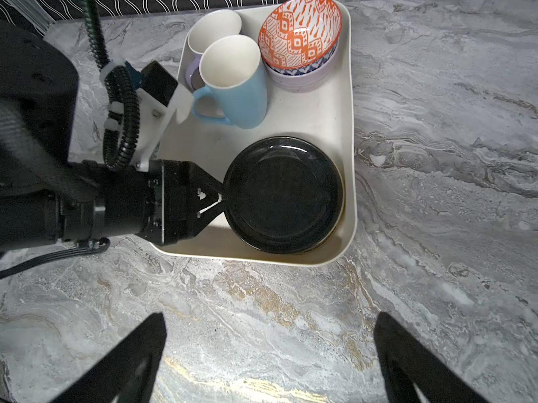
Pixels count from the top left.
Of the plastic bin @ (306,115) and the black plate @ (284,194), the one the claw is nearest to is the black plate.
